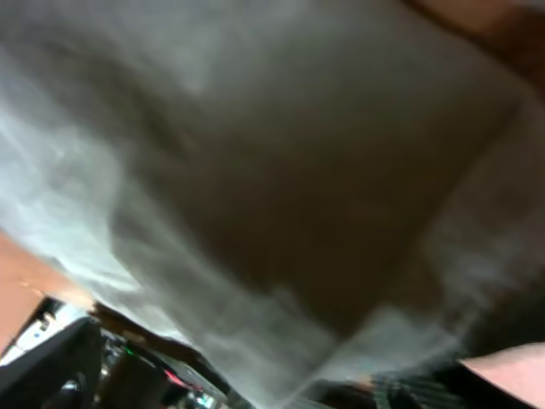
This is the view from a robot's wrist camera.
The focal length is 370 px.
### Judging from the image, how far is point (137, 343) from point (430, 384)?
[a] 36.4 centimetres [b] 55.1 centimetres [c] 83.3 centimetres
[a] 36.4 centimetres

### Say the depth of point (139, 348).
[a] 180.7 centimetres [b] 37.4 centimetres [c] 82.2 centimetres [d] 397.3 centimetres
[b] 37.4 centimetres

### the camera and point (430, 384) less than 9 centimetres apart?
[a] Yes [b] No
[a] Yes

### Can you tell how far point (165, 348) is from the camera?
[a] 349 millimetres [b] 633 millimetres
[a] 349 millimetres

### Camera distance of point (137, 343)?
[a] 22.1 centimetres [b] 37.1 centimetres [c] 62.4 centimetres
[b] 37.1 centimetres

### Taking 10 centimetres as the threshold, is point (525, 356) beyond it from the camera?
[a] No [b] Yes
[b] Yes

